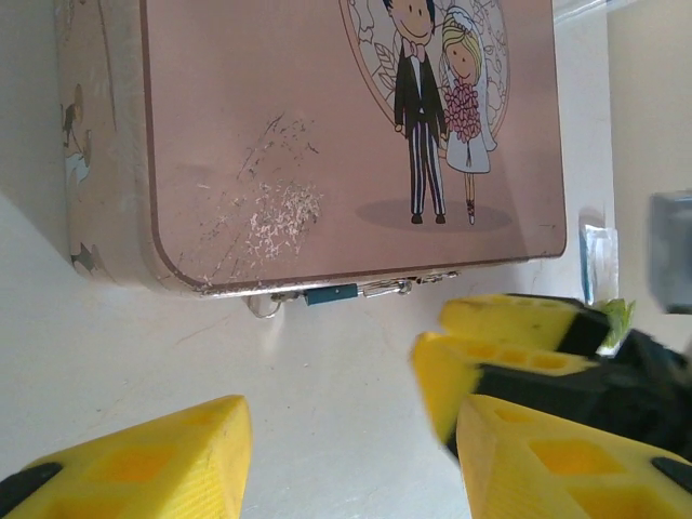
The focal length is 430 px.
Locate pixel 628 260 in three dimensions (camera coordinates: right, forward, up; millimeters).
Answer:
(441, 658, -2)

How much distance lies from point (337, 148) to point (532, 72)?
0.541ft

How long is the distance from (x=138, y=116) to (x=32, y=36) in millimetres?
96

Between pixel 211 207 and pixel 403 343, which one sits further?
pixel 403 343

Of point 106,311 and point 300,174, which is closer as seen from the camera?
point 300,174

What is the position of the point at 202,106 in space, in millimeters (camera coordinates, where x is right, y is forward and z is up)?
(-35, 104, 38)

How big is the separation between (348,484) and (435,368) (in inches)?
5.05

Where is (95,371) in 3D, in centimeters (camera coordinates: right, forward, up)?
(-9.5, 16.0, -4.3)

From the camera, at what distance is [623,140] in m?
0.667

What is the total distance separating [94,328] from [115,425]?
0.128 ft

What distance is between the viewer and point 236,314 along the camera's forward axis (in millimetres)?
201

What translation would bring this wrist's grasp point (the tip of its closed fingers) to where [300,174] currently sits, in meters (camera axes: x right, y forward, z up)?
(-0.015, 0.030, 0.059)

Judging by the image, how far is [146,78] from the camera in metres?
0.095

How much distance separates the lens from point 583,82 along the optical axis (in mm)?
550

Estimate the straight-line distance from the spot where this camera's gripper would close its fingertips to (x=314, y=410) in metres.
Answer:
0.145

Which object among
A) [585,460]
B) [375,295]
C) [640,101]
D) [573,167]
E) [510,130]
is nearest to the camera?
[585,460]

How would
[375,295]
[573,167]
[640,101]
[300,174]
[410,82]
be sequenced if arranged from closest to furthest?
[300,174] → [410,82] → [375,295] → [573,167] → [640,101]

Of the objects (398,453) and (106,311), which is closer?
(106,311)

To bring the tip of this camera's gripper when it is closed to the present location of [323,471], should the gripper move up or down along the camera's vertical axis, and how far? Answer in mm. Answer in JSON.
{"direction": "down", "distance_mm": 83}

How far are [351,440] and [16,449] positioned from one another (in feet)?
0.530

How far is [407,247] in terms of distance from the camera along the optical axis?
15.6 centimetres

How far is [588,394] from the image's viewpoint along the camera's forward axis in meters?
0.130

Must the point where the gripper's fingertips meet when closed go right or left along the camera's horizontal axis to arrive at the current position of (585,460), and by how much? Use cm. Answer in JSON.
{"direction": "right", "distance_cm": 3.8}

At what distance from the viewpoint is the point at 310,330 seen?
0.231m

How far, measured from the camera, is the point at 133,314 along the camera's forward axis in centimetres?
17.0

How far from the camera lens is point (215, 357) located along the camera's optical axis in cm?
19.3

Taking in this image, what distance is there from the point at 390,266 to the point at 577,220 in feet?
1.488
